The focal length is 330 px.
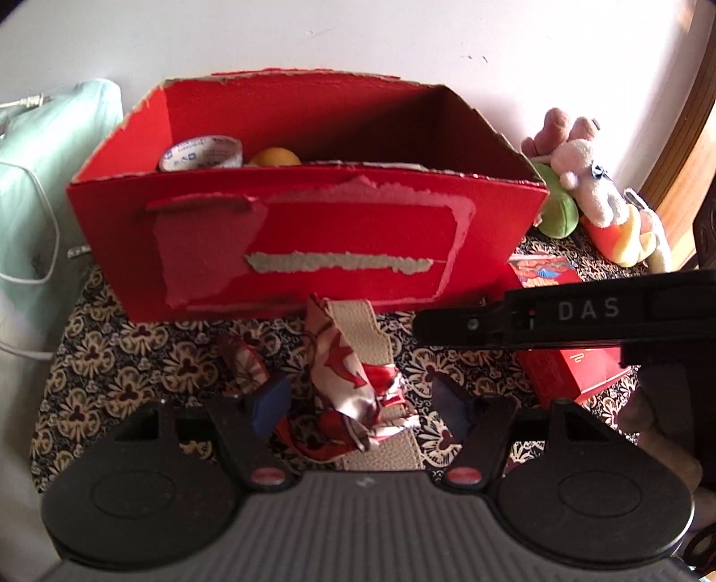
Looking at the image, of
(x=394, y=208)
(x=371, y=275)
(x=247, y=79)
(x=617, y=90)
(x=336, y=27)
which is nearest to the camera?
(x=394, y=208)

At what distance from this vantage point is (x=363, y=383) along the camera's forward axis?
17.9 centimetres

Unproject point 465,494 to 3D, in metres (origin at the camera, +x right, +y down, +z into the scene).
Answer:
(0.019, 0.039, 0.056)

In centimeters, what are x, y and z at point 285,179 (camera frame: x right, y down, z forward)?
(-4.1, -5.8, 15.2)

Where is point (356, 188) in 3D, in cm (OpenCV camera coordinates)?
(-0.7, -5.7, 16.5)

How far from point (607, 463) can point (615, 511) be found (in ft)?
0.054

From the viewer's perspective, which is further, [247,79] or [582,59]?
[582,59]

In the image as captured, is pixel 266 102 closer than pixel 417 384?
No

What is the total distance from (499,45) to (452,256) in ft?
1.157

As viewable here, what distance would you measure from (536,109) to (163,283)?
528 millimetres

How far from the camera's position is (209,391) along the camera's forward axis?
0.199 meters

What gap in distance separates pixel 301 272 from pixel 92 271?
22.2 cm

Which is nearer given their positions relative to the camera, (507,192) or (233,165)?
(507,192)

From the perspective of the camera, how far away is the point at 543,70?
0.352 metres

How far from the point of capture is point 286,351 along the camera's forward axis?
22.9cm

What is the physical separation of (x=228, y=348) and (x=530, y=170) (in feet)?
0.795

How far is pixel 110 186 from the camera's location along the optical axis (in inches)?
4.96

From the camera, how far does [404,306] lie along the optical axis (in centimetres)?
26.4

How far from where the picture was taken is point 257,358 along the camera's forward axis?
19.9 centimetres

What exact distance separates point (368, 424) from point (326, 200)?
12.2 cm

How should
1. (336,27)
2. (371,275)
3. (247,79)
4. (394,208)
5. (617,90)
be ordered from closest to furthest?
1. (394,208)
2. (371,275)
3. (247,79)
4. (336,27)
5. (617,90)

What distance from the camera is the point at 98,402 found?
0.169 m

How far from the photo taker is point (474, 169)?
0.268 meters
